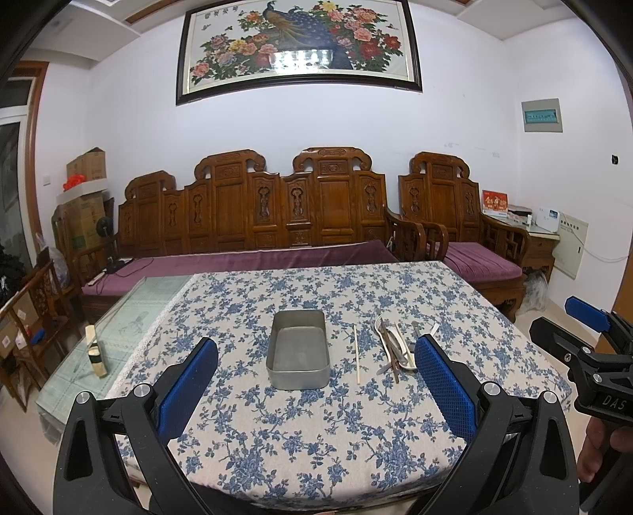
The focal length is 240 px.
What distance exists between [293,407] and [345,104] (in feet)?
5.56

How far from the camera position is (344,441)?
0.32m

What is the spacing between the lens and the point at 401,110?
54.06 inches

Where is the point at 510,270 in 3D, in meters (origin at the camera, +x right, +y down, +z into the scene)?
(1.106, 0.007, 1.061)

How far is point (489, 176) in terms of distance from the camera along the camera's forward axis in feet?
4.92

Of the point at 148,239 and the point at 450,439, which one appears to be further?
the point at 148,239

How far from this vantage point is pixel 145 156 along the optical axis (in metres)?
1.41

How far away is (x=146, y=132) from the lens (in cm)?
133.9

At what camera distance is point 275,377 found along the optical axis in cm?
41.6

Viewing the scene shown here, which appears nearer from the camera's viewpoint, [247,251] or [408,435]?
[408,435]

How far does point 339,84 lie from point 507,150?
1.51 meters

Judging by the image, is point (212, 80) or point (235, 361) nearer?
point (235, 361)

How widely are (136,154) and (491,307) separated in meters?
2.39

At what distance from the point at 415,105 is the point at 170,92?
183.5 centimetres

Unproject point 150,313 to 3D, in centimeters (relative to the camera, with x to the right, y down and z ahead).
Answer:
(-55.4, 14.7, 67.1)

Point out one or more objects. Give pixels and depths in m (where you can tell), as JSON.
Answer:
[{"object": "blue-flowered cloth", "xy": [316, 427], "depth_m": 0.349}, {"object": "carved wooden sofa", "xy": [253, 221], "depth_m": 1.551}, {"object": "empty rectangular metal tin", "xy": [299, 349], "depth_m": 0.539}, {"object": "small bottle", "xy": [95, 352]}, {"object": "single pale chopstick", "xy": [357, 354], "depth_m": 0.512}]

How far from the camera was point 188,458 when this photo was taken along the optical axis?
0.27 metres

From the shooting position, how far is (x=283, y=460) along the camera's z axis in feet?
0.95
